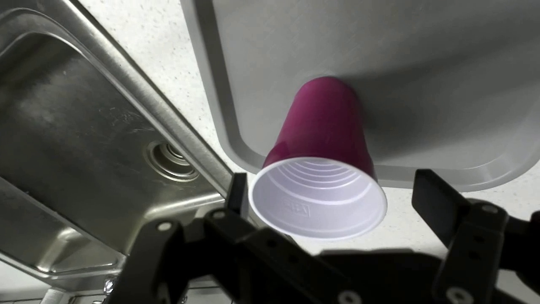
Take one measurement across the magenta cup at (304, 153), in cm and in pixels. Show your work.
Real size ≈ 11.1 cm
Endpoints: (291, 105), (328, 239)
Size in pixels = √((328 - 291)² + (239 - 105)²) = 139 px
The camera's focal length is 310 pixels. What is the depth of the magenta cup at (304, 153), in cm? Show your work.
Distance from the camera = focal length · real size / size in pixels = 310 · 11.1 / 139 = 24.8 cm
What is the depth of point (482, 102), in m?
0.27
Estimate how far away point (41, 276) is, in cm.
83.1
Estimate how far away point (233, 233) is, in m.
0.10
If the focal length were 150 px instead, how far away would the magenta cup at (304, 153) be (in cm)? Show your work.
Distance from the camera = focal length · real size / size in pixels = 150 · 11.1 / 139 = 12.0 cm
